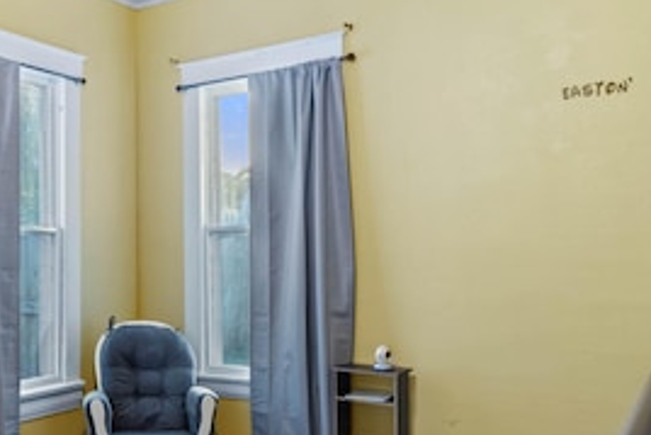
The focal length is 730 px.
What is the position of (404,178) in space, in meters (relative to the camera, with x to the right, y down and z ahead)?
(0.38, -0.18, 3.93)

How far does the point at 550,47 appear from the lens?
3.67 metres

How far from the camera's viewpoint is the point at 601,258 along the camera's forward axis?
3.49 meters

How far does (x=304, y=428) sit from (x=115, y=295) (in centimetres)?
148

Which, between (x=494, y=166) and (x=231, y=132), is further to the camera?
(x=231, y=132)

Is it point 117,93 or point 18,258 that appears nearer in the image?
point 18,258

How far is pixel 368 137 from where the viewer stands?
4.02m

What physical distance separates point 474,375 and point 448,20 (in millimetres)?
1750

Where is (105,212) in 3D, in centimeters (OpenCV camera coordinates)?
(-138, -3, 439)

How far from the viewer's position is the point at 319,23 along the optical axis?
4170mm

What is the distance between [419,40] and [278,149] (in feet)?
2.96

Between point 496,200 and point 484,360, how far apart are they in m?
0.78

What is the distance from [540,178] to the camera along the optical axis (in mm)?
3644

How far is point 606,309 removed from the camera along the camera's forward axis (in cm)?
346

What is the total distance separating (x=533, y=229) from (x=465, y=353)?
2.20 ft

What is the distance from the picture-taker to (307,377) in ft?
12.9

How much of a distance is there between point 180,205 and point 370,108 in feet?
4.27

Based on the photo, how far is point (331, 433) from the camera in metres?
3.87

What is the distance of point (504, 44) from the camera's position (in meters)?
3.76

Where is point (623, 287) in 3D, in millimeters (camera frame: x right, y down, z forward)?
(1258, 328, 3443)
